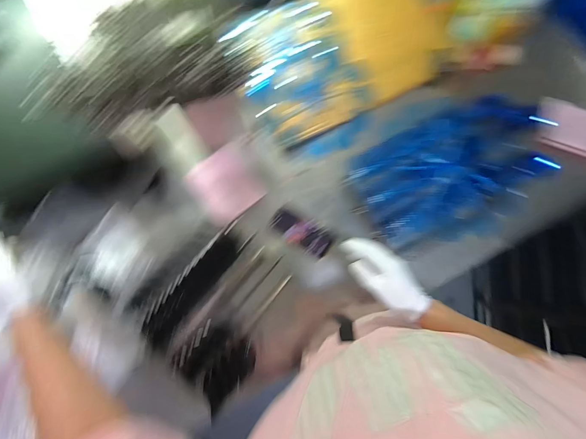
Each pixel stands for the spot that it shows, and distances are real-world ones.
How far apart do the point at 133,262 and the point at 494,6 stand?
104.7 centimetres

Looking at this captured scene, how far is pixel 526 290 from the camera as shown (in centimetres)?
111.3

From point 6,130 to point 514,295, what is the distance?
74.10 inches

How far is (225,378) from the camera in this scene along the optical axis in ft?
1.780

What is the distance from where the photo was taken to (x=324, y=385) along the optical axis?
12.74 inches

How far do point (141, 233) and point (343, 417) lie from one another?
592 mm

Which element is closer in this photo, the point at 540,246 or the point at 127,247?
the point at 127,247

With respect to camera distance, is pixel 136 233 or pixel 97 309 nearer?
pixel 97 309

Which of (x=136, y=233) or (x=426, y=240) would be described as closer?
(x=426, y=240)

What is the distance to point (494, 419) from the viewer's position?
0.755 feet

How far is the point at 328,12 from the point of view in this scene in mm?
776

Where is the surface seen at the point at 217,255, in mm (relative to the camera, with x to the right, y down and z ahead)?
(-168, 82, 621)

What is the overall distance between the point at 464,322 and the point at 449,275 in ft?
0.736

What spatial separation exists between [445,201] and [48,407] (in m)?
0.723

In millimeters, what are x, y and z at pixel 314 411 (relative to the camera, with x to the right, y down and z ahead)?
(23, 209, 301)

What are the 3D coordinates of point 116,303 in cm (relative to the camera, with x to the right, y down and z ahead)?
(-39.1, 18.6, 61.8)

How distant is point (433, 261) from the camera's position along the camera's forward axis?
1.977 feet

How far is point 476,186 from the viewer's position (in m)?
0.575

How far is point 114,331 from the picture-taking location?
599 mm

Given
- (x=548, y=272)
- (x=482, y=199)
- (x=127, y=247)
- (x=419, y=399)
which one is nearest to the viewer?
(x=419, y=399)

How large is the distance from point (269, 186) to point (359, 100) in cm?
32.3

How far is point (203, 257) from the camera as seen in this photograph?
610 millimetres

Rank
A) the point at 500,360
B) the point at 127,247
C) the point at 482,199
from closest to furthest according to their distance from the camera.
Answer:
the point at 500,360
the point at 482,199
the point at 127,247
